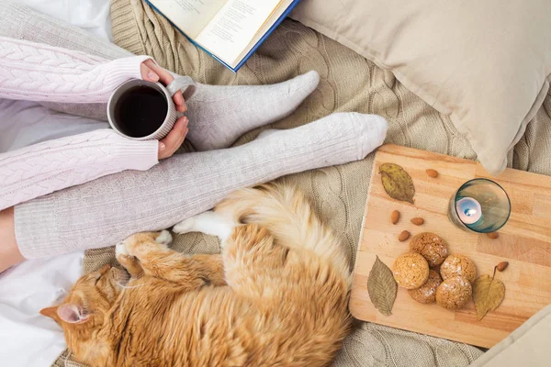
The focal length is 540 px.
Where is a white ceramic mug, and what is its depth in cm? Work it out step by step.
Pixel: (164, 91)
Edge pixels: (107, 118), (195, 90)
Size in the image = √((195 − 107)² + (118 − 90)²) = 92 px
True size ≈ 12.5 cm
Distance = focal length × true size / size in the image = 540 × 12.5 / 92 = 73.4 cm
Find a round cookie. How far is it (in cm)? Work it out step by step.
Pixel: (410, 271)
Edge pixels: (409, 288), (412, 252)
Size in the image = √((412 − 409)² + (288 − 252)²) = 36 px
True size ≈ 5.0 cm
Distance = focal length × true size / size in the image = 540 × 5.0 / 36 = 75.0 cm
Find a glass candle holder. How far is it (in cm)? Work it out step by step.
Pixel: (479, 206)
Edge pixels: (448, 207), (510, 205)
Size in the image = √((510 − 448)² + (207 − 205)²) = 62 px
True size ≈ 8.7 cm
Distance = focal length × true size / size in the image = 540 × 8.7 / 62 = 75.8 cm
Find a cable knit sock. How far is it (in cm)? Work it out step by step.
Pixel: (185, 184)
Edge pixels: (17, 237), (384, 124)
Size in the image = √((384 − 17)² + (237 − 124)²) = 384 px
True size ≈ 58.1 cm
Distance = focal length × true size / size in the image = 540 × 58.1 / 384 = 81.7 cm
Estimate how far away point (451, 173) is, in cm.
79.2
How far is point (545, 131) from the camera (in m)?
0.81
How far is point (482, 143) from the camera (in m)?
0.76
